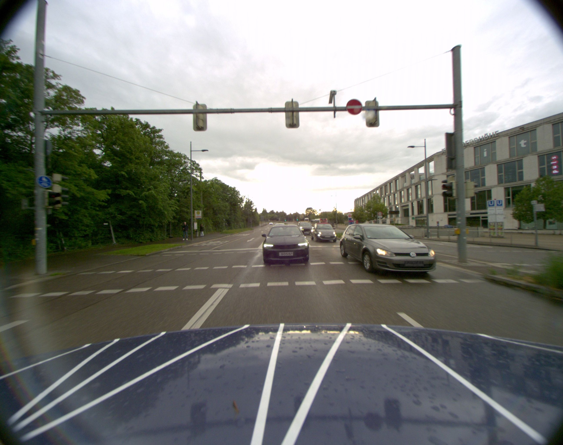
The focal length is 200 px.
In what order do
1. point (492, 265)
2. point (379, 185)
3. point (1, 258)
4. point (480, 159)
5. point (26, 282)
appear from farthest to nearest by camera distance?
point (379, 185), point (480, 159), point (1, 258), point (492, 265), point (26, 282)

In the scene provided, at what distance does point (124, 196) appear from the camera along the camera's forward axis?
1643cm

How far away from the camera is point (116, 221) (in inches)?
624

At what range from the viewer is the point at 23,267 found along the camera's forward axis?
8565 millimetres

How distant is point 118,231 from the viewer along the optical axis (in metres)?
16.0

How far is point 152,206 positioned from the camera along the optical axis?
1737 cm

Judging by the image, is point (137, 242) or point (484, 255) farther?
point (137, 242)

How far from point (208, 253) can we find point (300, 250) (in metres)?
6.48

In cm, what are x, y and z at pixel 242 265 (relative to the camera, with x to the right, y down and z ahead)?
(-161, 163, 794)

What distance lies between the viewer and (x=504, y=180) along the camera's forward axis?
32125 millimetres

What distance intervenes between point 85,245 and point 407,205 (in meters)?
62.7

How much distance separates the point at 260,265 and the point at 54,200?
775cm

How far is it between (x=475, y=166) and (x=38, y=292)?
52.0 metres

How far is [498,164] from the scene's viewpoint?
107ft

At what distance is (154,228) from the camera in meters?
19.9

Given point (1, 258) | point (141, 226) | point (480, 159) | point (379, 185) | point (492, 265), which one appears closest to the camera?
point (492, 265)

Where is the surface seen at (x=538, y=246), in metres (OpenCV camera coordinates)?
(16.76, 1.44, 12.93)

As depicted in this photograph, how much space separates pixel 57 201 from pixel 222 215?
3411 cm

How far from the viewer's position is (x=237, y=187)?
5600cm

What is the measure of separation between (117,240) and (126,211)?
97.3 inches

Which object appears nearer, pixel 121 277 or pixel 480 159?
pixel 121 277

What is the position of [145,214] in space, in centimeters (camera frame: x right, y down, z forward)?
(-1344, -97, 1936)

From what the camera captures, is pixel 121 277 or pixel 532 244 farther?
pixel 532 244
